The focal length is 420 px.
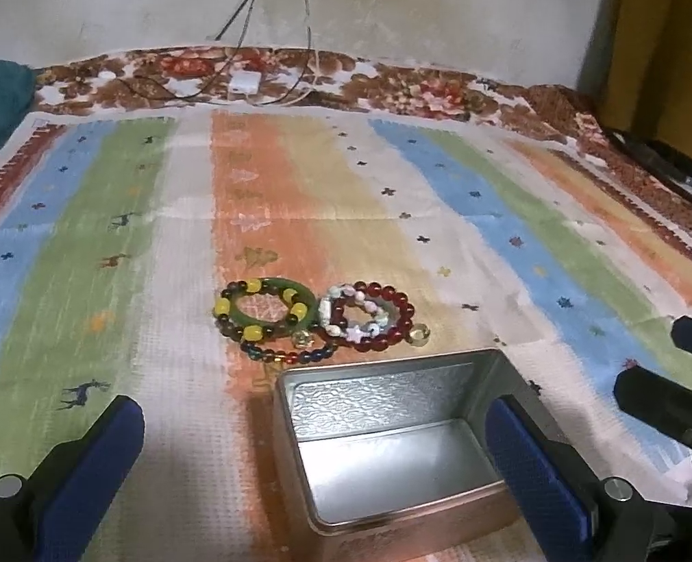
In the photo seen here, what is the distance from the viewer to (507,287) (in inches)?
16.98

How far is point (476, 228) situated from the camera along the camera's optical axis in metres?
0.531

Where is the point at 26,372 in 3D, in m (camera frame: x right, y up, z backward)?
(-0.232, -0.067, -0.238)

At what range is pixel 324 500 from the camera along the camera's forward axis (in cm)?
21.9

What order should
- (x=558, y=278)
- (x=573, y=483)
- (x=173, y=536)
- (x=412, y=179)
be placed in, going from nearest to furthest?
1. (x=573, y=483)
2. (x=173, y=536)
3. (x=558, y=278)
4. (x=412, y=179)

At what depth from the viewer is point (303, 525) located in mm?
156

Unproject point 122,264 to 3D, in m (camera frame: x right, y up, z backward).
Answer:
(-0.210, 0.016, -0.358)

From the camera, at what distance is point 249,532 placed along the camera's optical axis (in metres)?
0.194

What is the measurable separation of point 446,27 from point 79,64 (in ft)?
3.477

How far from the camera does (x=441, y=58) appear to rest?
1154 millimetres

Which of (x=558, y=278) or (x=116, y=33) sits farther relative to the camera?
(x=116, y=33)

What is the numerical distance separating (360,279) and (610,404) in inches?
10.42

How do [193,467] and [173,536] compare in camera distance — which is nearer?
[173,536]

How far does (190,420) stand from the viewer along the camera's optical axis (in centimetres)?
24.6

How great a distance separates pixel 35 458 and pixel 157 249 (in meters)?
0.243

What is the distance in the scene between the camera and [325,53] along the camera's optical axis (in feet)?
3.393

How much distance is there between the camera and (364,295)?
366 mm

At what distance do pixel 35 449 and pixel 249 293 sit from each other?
0.720 ft

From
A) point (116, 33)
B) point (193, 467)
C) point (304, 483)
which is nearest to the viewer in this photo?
point (304, 483)

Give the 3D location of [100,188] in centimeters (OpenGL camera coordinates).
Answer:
(-31.5, 12.1, -46.8)

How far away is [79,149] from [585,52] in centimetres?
160.9

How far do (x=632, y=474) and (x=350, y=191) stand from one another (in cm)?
46.6

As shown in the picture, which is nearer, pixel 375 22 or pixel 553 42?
pixel 375 22
